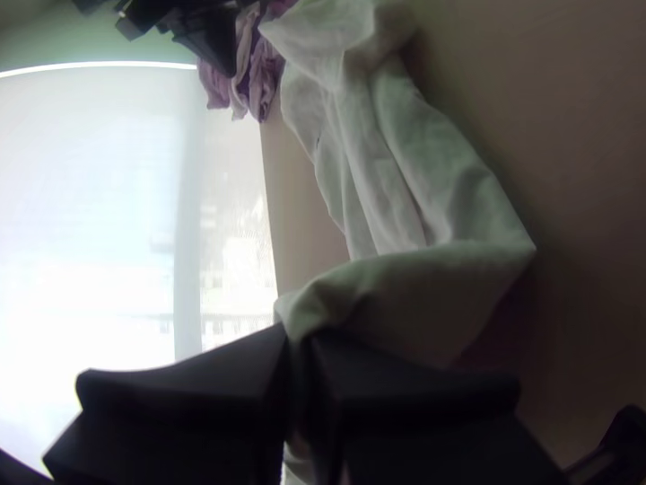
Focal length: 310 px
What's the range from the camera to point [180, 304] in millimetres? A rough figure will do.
About 642 mm.
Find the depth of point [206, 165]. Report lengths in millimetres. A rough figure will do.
About 804 mm.
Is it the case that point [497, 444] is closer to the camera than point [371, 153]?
yep
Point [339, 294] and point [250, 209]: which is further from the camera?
That's point [250, 209].
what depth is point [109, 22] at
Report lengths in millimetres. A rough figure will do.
Point [109, 22] sits about 872 mm away.
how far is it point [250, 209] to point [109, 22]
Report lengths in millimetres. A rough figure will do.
The distance is about 1181 mm.
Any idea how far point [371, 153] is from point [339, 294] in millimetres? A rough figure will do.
~129 mm
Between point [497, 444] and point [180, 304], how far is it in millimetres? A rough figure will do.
The distance is about 709 mm.
